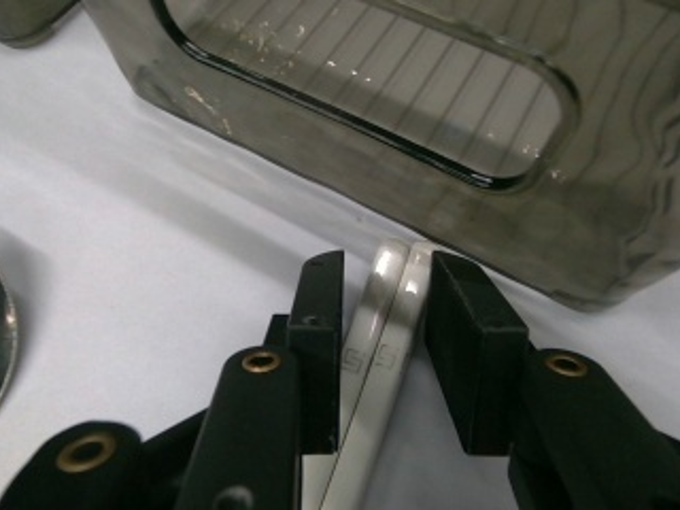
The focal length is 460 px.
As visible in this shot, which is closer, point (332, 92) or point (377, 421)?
point (377, 421)

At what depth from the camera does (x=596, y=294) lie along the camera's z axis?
0.103 m

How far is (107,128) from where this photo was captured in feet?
0.443

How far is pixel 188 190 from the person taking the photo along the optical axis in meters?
0.126

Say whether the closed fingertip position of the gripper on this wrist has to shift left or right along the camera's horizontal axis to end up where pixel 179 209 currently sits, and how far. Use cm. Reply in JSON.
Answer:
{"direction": "left", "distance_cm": 5.2}

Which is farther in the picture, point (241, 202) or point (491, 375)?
point (241, 202)

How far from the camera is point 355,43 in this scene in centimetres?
14.5

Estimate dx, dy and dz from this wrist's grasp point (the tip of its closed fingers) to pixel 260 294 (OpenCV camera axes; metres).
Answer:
(-0.028, 0.003, 0.002)

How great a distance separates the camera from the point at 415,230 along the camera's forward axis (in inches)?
4.66

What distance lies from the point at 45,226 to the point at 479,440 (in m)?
0.118

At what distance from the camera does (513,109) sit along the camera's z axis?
0.436ft

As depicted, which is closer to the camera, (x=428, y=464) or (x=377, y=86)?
(x=428, y=464)

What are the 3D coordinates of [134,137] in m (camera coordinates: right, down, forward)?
(-0.060, -0.034, 0.134)

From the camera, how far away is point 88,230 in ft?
0.399

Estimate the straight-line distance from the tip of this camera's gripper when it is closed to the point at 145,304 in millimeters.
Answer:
57

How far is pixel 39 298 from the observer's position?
11.4cm

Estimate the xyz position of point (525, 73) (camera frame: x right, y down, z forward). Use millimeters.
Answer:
(56, -55, 138)

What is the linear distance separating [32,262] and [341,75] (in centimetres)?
10.0

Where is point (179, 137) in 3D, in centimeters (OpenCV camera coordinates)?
(-4.7, -3.4, 13.4)

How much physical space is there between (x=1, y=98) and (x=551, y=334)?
170mm

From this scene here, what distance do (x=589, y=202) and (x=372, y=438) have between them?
0.189 feet

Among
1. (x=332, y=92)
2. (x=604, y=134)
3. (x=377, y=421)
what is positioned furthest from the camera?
(x=332, y=92)

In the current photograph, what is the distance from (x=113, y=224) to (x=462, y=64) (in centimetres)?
11.1

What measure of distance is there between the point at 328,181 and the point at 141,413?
0.233 feet

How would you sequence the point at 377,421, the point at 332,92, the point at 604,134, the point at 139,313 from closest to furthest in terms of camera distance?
1. the point at 604,134
2. the point at 377,421
3. the point at 139,313
4. the point at 332,92

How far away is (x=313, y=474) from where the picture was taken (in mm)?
82

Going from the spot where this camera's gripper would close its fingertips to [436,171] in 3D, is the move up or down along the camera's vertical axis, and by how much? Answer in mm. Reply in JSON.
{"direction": "up", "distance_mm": 23}
